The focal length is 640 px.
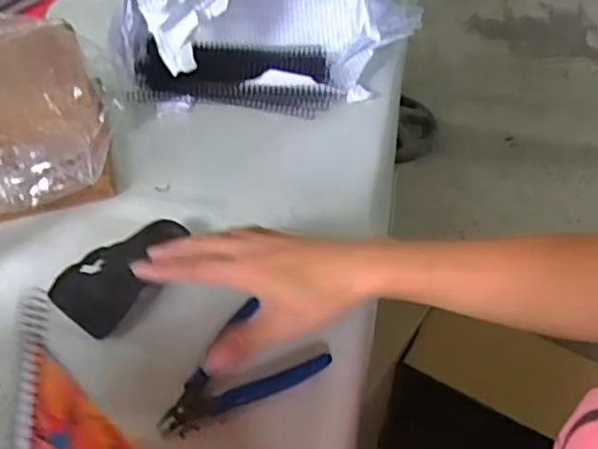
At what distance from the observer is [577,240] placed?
1.324 ft

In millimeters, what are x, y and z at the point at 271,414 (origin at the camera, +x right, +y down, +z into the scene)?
(-19, 132, 441)

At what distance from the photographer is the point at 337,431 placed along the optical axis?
44.4 centimetres

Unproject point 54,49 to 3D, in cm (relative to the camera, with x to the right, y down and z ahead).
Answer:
(-21.2, -15.2, 56.3)

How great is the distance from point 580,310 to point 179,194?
1.172ft

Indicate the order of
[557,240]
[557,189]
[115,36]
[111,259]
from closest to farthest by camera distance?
[557,240], [111,259], [115,36], [557,189]

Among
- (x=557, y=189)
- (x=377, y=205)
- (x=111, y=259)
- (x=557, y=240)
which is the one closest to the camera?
(x=557, y=240)

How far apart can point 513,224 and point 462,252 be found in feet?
4.831

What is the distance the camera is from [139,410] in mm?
437

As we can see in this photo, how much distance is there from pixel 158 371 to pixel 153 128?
1.024 feet

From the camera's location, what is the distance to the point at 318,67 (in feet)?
2.394

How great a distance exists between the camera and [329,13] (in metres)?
0.789

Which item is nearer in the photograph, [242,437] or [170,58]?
[242,437]

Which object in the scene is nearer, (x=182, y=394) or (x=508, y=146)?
(x=182, y=394)

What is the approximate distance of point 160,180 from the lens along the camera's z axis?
621 millimetres

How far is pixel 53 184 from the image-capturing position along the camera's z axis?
20.20 inches

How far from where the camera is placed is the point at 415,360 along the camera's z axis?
3.457 feet

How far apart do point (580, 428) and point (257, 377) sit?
0.726ft

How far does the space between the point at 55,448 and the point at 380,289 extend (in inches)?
8.23

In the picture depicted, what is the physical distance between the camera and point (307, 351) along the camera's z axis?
45.6 cm

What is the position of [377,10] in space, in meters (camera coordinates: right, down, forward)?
(0.091, -0.248, 0.758)

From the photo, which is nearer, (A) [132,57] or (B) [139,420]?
(B) [139,420]

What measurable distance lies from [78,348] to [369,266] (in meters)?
0.228
